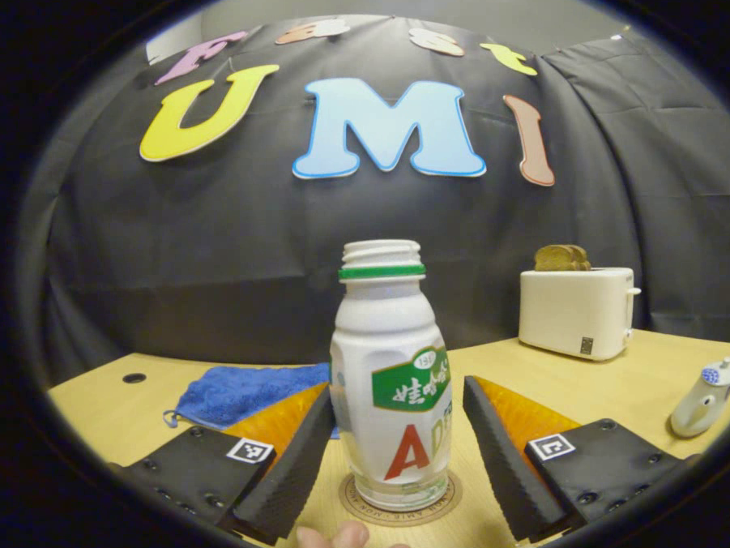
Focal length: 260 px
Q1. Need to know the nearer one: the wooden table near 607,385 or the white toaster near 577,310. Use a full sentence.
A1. Of the wooden table near 607,385 and the white toaster near 577,310, the shallower in depth is the wooden table.

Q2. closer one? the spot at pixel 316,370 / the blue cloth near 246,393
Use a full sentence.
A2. Of the spot at pixel 316,370 and the blue cloth near 246,393, the camera is closer to the blue cloth near 246,393.

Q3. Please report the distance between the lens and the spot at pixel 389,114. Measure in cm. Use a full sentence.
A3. The z-distance from the camera to the spot at pixel 389,114 is 44.7 centimeters.

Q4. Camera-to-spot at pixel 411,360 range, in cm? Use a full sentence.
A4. The distance from the camera to the spot at pixel 411,360 comes out to 9.5 centimeters.

